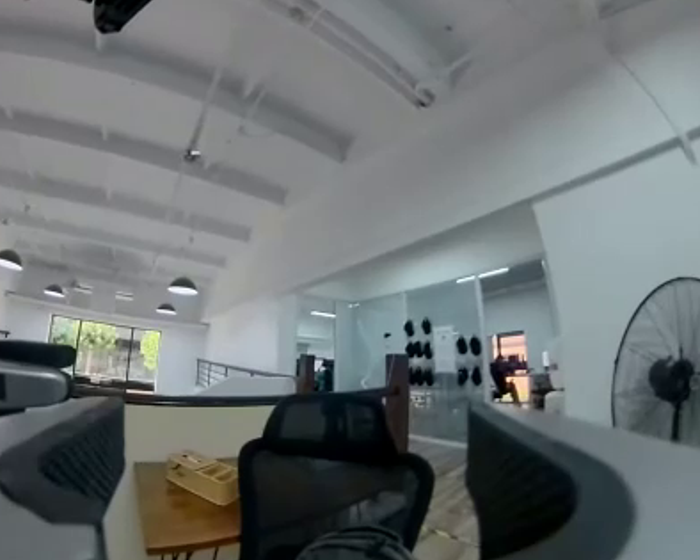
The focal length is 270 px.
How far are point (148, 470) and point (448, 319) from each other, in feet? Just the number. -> 12.9
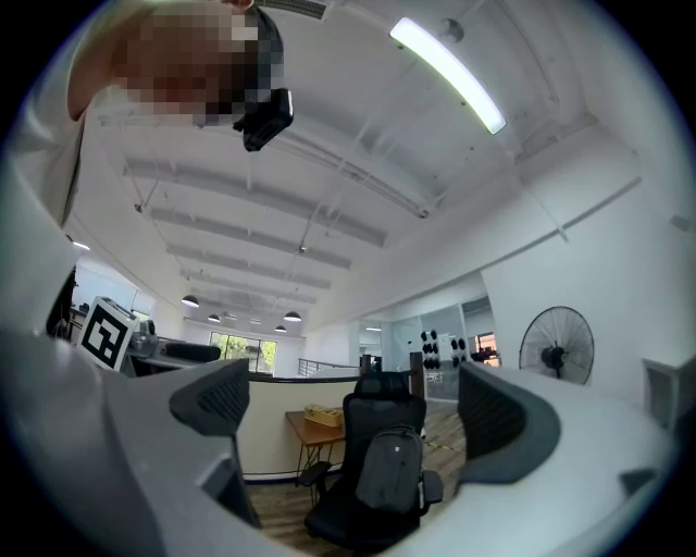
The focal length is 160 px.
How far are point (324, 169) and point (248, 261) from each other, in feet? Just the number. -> 12.7
